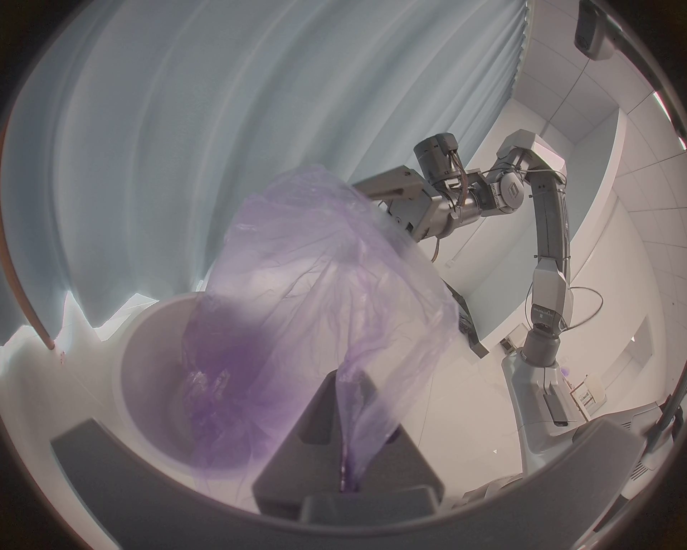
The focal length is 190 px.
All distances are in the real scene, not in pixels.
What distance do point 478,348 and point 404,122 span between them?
1.561m

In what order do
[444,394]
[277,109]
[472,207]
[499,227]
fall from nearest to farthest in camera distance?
[472,207] < [277,109] < [444,394] < [499,227]

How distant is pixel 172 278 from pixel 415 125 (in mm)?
873

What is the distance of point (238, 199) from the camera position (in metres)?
0.337

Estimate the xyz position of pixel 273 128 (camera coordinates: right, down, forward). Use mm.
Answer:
(-131, -275, 274)

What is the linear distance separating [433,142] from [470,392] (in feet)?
3.779

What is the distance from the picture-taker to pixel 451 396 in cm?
70.6

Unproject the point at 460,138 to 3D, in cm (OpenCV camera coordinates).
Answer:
(82.5, -96.7, 98.2)

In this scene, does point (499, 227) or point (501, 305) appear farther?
point (499, 227)

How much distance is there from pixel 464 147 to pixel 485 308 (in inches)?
57.79

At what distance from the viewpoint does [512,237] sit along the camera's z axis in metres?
1.740

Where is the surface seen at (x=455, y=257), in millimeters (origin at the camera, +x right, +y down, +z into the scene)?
(1413, -227, 2118)

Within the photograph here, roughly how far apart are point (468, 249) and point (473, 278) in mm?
379

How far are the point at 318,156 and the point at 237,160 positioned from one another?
0.224m

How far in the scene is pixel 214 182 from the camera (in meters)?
0.298

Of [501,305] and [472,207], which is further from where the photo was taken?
[501,305]

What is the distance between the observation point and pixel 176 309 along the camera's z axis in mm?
176

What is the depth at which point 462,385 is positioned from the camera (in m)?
0.807

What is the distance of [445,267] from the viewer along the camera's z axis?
219.0 cm

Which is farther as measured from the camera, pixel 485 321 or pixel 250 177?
pixel 485 321

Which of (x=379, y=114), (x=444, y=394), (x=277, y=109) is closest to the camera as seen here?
(x=277, y=109)

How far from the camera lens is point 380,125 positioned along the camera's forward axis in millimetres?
411

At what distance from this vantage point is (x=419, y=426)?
1.636ft
